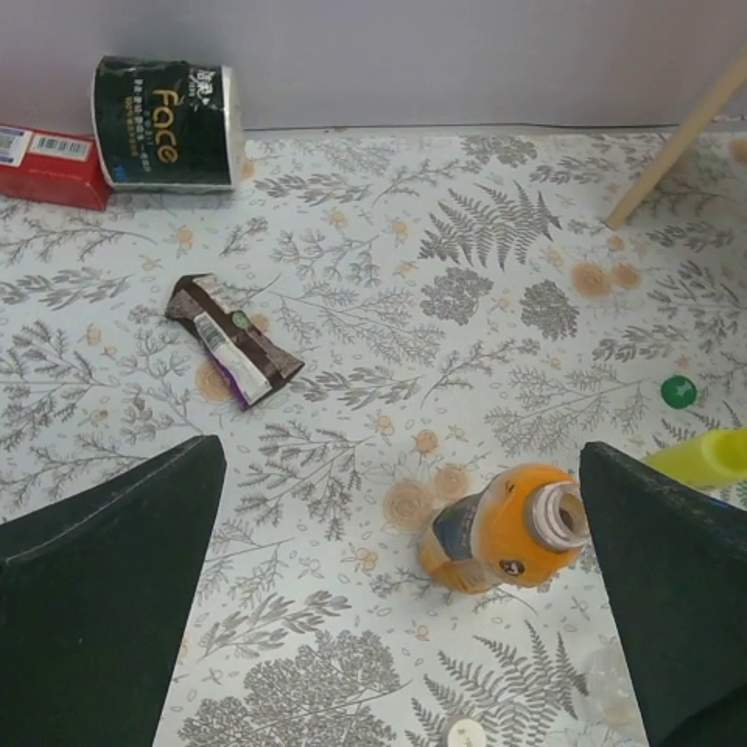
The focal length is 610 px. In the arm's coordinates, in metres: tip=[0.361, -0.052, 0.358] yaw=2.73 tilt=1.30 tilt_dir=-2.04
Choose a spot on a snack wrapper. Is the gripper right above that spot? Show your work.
Snack wrapper: at (234, 341)
Spot straight below the gripper: (311, 581)
Error right in the picture ≈ -0.074 m
Error up in the picture ≈ 0.177 m
Picture right, in the arm's axes = (cos(yaw), sin(yaw)) = (cos(2.73), sin(2.73)) = (-0.916, 0.400)
Picture up, in the arm's axes = (-sin(yaw), cos(yaw)) = (-0.400, -0.916)
Move = error right × picture right + error up × picture up = -0.074 × (-0.916, 0.400) + 0.177 × (-0.400, -0.916) = (-0.003, -0.192) m
Target = tip + move = (0.361, -0.052) + (-0.003, -0.192) = (0.358, -0.244) m
Length of the move = √((-0.003)² + (-0.192)²) = 0.192 m
Lined up (within 0.02 m)? 0.192 ≥ 0.02, so no
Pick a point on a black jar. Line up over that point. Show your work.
Black jar: at (164, 125)
Spot straight below the gripper: (311, 581)
Error right in the picture ≈ -0.141 m
Error up in the picture ≈ 0.325 m
Picture right, in the arm's axes = (cos(yaw), sin(yaw)) = (cos(2.73), sin(2.73)) = (-0.916, 0.400)
Picture up, in the arm's axes = (-sin(yaw), cos(yaw)) = (-0.400, -0.916)
Move = error right × picture right + error up × picture up = -0.141 × (-0.916, 0.400) + 0.325 × (-0.400, -0.916) = (-0.001, -0.354) m
Target = tip + move = (0.361, -0.052) + (-0.001, -0.354) = (0.360, -0.406) m
Length of the move = √((-0.001)² + (-0.354)²) = 0.354 m
Already lined up (within 0.02 m)? 0.354 ≥ 0.02, so no
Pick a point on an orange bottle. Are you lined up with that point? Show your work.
Orange bottle: at (505, 526)
Spot straight below the gripper: (311, 581)
Error right in the picture ≈ 0.085 m
Error up in the picture ≈ 0.012 m
Picture right, in the arm's axes = (cos(yaw), sin(yaw)) = (cos(2.73), sin(2.73)) = (-0.916, 0.400)
Picture up, in the arm's axes = (-sin(yaw), cos(yaw)) = (-0.400, -0.916)
Move = error right × picture right + error up × picture up = 0.085 × (-0.916, 0.400) + 0.012 × (-0.400, -0.916) = (-0.083, 0.023) m
Target = tip + move = (0.361, -0.052) + (-0.083, 0.023) = (0.278, -0.029) m
Length of the move = √((-0.083)² + 0.023²) = 0.086 m
Lined up (within 0.02 m)? 0.086 ≥ 0.02, so no
